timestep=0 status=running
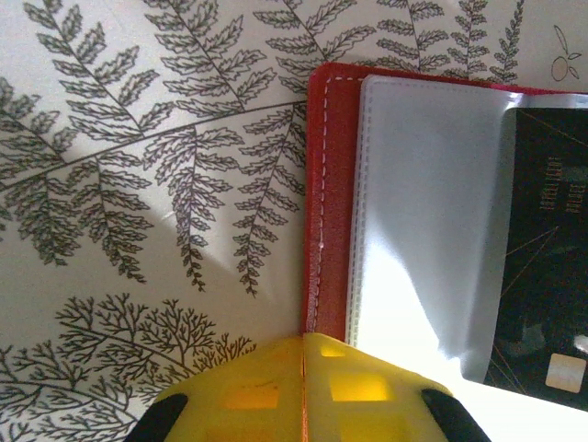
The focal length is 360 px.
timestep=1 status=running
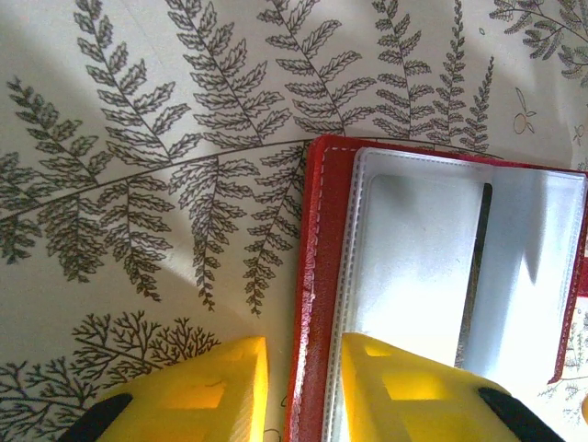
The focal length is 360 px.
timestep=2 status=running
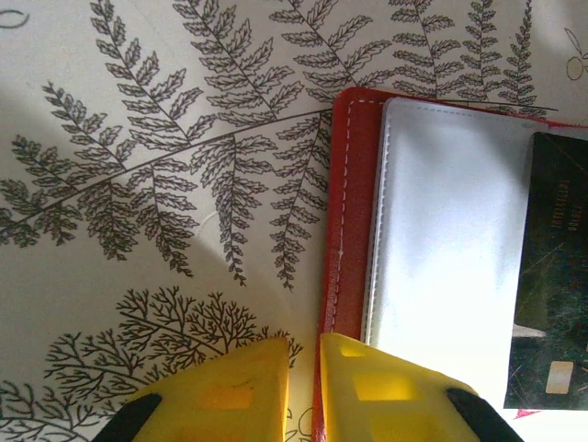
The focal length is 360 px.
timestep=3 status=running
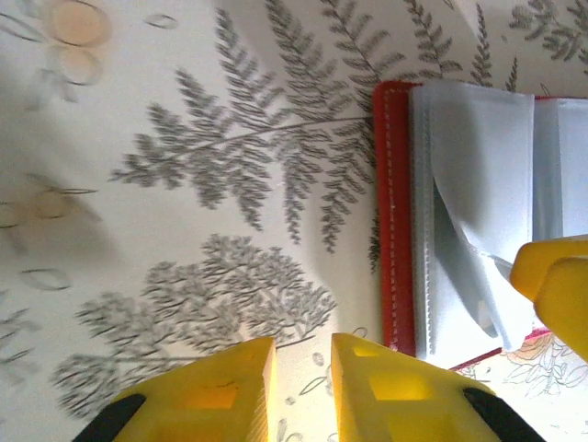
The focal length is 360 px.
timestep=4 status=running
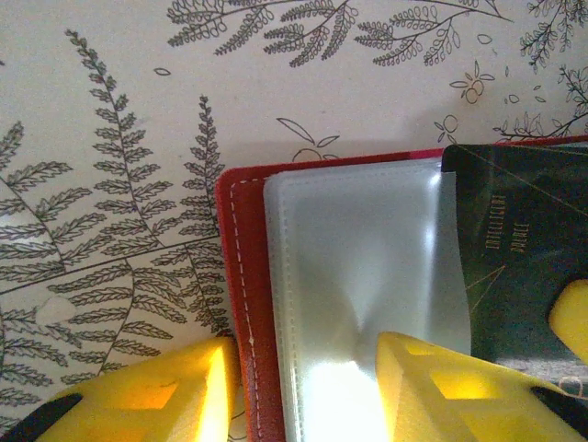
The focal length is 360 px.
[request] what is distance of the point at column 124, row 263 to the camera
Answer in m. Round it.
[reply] 0.08 metres
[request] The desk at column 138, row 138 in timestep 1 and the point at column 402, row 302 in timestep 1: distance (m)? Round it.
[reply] 0.08 metres
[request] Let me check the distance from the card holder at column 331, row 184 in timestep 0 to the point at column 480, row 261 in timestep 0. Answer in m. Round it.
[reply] 0.06 metres
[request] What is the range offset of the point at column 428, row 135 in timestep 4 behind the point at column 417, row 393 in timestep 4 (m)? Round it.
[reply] 0.05 metres
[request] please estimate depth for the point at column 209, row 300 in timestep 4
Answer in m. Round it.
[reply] 0.09 metres
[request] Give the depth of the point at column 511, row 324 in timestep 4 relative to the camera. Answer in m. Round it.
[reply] 0.10 metres
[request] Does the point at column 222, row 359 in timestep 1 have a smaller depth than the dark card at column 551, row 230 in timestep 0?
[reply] yes
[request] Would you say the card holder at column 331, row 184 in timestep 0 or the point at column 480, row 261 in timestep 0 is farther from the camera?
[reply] the point at column 480, row 261 in timestep 0
